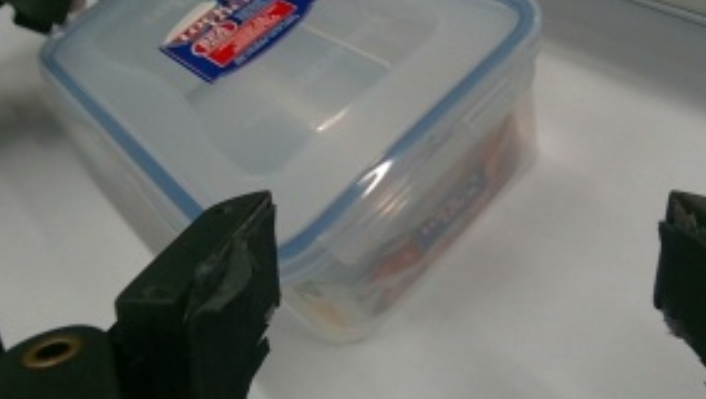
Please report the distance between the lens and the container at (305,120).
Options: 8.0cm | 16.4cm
16.4cm
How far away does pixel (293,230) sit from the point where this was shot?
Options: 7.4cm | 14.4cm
14.4cm
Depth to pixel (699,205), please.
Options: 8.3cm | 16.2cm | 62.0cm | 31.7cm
8.3cm
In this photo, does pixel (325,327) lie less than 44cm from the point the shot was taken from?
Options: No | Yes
Yes
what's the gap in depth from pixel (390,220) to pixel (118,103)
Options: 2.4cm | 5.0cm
5.0cm
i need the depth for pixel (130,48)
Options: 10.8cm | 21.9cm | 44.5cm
21.9cm
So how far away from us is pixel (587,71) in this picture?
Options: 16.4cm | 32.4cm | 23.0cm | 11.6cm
23.0cm
